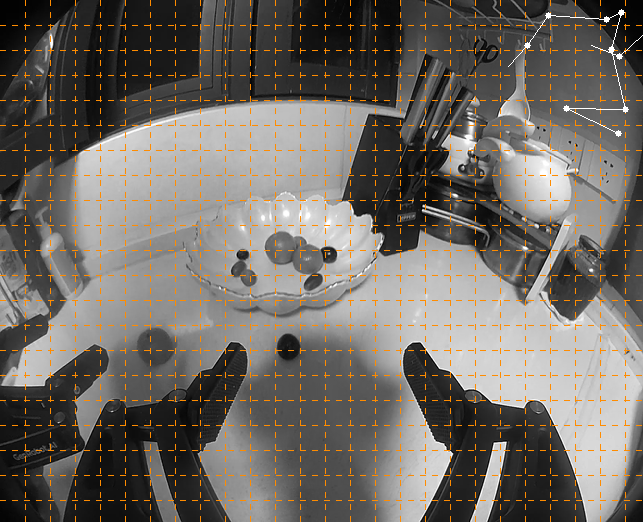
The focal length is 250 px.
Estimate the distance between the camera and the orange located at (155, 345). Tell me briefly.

Maybe 222 millimeters.

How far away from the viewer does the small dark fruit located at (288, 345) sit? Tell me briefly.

Estimated at 251 millimeters.

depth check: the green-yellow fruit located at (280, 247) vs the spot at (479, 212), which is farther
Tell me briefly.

I think the spot at (479, 212).

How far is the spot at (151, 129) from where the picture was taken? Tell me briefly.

It's roughly 282 millimeters from the lens.

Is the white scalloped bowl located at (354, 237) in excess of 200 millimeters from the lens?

yes

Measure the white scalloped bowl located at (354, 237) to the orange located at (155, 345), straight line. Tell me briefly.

It comes to 326 millimeters.

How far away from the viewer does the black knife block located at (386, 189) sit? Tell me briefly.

Roughly 363 millimeters.

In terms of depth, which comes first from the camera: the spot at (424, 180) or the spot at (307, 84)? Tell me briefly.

Closer: the spot at (424, 180)

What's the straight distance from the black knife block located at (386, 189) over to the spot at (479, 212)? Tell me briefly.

I get 218 millimeters.

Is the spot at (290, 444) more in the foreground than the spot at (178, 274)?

yes

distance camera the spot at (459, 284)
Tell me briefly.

The spot at (459, 284) sits about 371 millimeters away.

